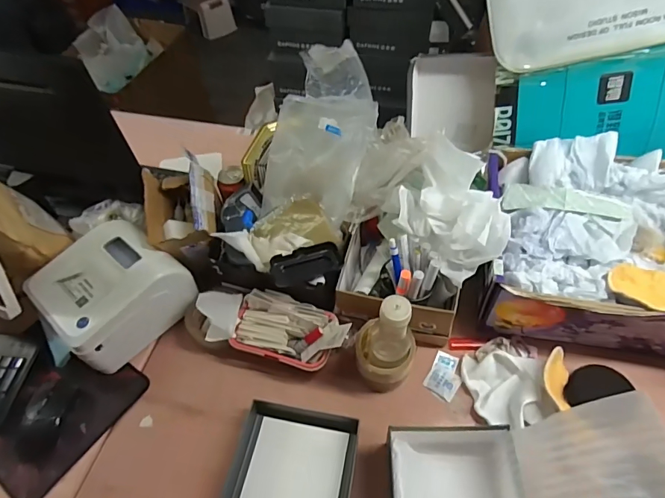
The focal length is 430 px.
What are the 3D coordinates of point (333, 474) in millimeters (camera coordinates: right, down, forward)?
(2, 318, 602)

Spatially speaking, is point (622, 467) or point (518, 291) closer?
point (622, 467)

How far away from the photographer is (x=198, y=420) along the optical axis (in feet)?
2.106

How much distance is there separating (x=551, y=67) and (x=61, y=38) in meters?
1.812

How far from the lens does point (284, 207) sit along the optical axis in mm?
730

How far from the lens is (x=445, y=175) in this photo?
0.650m

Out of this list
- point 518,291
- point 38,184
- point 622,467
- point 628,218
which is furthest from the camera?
point 38,184

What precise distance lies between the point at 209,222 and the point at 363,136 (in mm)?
292

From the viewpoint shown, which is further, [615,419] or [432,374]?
[432,374]

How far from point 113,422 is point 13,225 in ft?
1.079

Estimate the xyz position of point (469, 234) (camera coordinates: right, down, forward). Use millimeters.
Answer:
(193, -21, 598)

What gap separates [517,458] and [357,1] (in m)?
0.801

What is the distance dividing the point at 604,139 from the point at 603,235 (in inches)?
6.65

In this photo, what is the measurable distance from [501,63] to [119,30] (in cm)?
177.9

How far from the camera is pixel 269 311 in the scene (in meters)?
0.685

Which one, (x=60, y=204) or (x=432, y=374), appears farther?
(x=60, y=204)

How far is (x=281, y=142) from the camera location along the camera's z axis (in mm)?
715

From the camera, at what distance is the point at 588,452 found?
0.459 m

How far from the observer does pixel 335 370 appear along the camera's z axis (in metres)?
0.683

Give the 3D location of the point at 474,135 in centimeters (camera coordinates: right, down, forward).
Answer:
(27.2, -21.8, 81.2)

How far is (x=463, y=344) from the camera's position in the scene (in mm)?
702

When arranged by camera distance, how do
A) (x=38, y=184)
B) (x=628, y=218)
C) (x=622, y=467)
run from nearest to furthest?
(x=622, y=467) < (x=628, y=218) < (x=38, y=184)

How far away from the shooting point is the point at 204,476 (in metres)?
0.595
